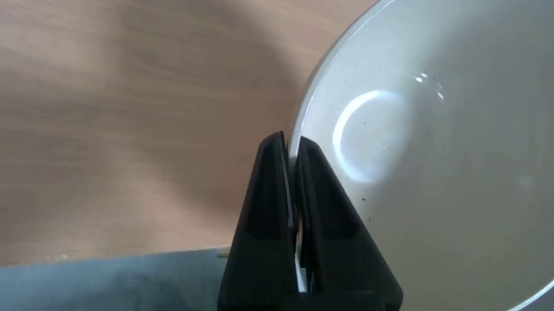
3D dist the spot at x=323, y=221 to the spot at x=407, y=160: 10.4 centimeters.
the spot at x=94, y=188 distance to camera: 15.3 centimeters.
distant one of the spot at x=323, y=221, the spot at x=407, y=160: The spot at x=407, y=160.
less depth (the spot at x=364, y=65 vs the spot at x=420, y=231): The spot at x=364, y=65.
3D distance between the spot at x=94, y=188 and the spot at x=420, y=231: 17.2 centimeters.
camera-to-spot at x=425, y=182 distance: 17.1 centimeters.
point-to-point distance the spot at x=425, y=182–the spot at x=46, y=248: 19.2 centimeters.
